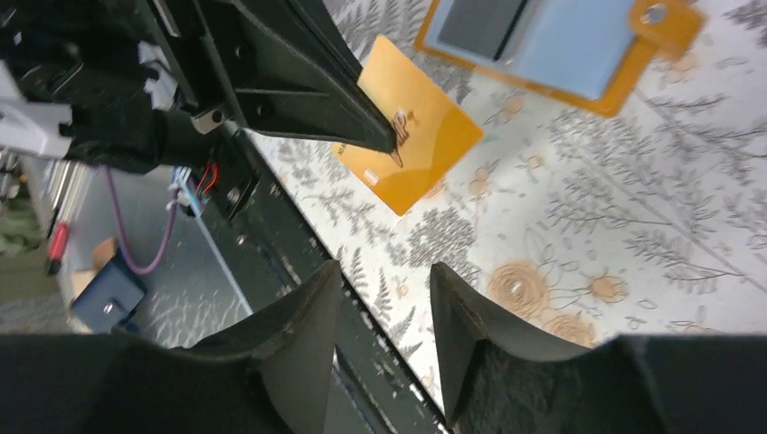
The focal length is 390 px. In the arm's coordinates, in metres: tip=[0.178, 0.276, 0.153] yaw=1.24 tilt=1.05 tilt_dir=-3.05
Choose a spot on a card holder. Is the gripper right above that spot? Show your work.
Card holder: at (571, 49)
Going straight down, the gripper lands at: (510, 253)
Offset right in the image ≈ 0.044 m
Offset up in the image ≈ 0.126 m
Image right, in the arm's axes = (cos(yaw), sin(yaw)) = (cos(1.24), sin(1.24)) = (0.325, 0.946)
Image up, in the arm's axes = (-sin(yaw), cos(yaw)) = (-0.946, 0.325)
Move = offset right · image right + offset up · image up = 0.044 · (0.325, 0.946) + 0.126 · (-0.946, 0.325) = (-0.105, 0.083) m
New position = tip + move = (0.178, 0.276) + (-0.105, 0.083) = (0.073, 0.359) m
Length of the move = √((-0.105)² + 0.083²) = 0.134 m
Lined up (within 0.02 m)? 0.134 ≥ 0.02, so no
